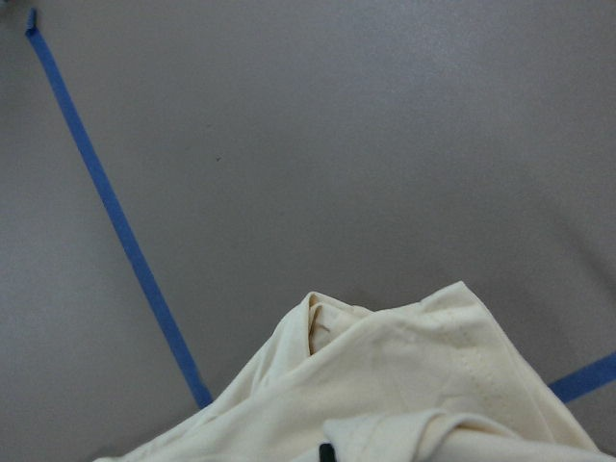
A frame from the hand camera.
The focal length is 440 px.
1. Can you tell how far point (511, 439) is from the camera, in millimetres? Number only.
157
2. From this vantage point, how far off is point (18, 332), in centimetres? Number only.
28.7
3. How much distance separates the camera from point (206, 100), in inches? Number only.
10.3
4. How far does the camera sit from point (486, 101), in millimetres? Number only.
215
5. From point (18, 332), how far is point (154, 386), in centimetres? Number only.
10.8
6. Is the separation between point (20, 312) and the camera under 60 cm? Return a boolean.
true
